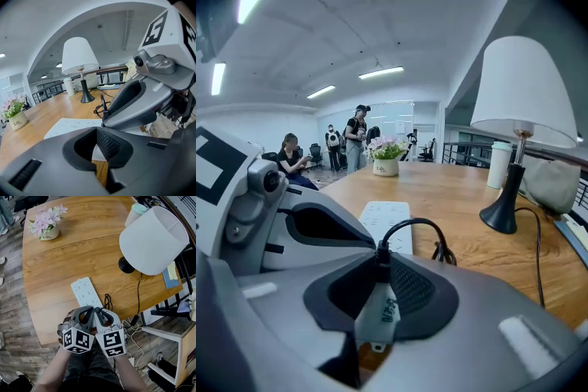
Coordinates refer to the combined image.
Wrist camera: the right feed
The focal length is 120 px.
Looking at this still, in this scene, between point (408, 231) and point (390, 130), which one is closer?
point (408, 231)

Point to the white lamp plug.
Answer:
(377,309)

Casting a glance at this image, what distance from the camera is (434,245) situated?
6.89 inches

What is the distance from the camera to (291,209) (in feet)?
0.264

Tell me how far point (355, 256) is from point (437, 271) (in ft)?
0.229

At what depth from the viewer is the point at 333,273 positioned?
5.8cm

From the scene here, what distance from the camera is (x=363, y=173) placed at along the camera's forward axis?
57.8 cm

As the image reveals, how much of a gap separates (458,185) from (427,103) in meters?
4.243

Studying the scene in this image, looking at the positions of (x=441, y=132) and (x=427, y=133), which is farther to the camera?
(x=427, y=133)

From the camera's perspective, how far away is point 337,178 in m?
3.149

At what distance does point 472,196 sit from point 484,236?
18.9 cm

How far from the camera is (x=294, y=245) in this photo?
6.5cm

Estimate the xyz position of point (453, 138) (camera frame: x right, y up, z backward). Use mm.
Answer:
(2947, 2691, -4859)

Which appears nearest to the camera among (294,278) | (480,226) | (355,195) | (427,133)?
(294,278)

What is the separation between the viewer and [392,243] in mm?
146

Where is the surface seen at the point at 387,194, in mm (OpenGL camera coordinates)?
(-15, 6, -357)

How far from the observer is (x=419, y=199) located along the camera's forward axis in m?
0.320

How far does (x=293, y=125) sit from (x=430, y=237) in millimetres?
5802
